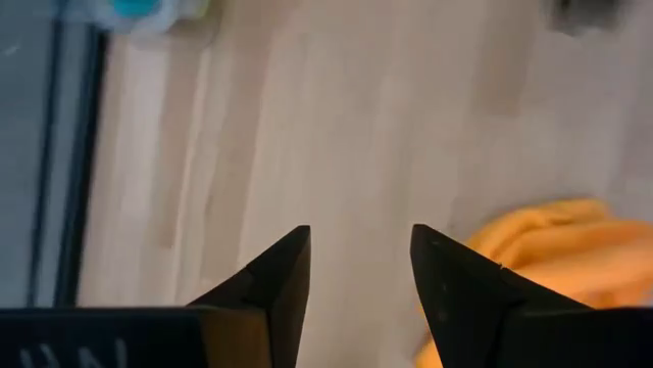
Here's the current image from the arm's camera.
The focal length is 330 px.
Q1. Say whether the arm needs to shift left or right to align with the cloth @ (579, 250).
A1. Right.

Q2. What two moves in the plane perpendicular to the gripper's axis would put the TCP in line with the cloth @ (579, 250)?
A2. 211 mm right; 96 mm down.

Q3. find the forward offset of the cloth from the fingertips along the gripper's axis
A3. 158 mm.

